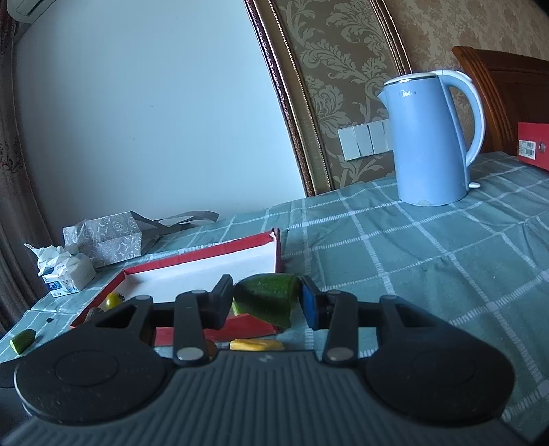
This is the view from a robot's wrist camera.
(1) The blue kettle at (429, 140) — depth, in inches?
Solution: 14.0 inches
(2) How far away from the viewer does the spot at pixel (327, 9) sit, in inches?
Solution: 21.1 inches
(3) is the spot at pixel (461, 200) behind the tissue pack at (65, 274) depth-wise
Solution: nope
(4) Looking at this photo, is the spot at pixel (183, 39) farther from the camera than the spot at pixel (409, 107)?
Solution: yep
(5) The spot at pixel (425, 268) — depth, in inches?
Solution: 9.7 inches
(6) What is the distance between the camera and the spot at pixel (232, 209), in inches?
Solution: 32.7 inches
